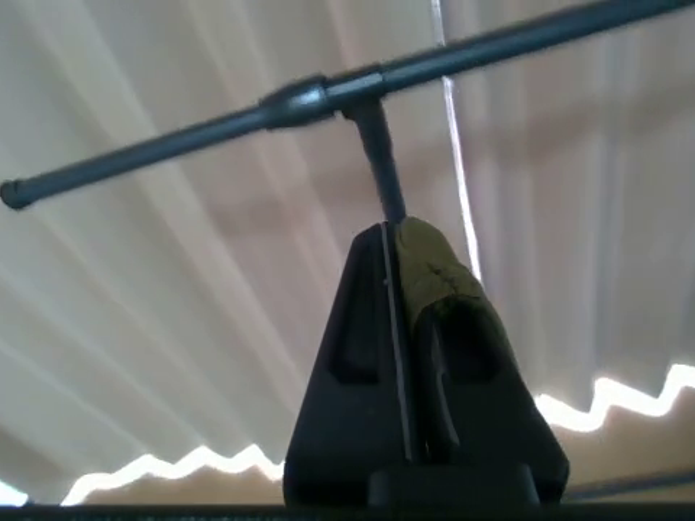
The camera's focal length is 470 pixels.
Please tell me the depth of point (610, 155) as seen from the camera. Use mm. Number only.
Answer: 688
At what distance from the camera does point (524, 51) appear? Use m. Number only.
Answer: 0.287
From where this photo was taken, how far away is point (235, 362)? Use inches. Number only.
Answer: 40.8
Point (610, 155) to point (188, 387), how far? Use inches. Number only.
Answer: 37.7
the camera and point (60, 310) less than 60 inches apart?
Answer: yes
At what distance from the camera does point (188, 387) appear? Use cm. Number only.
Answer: 107.4
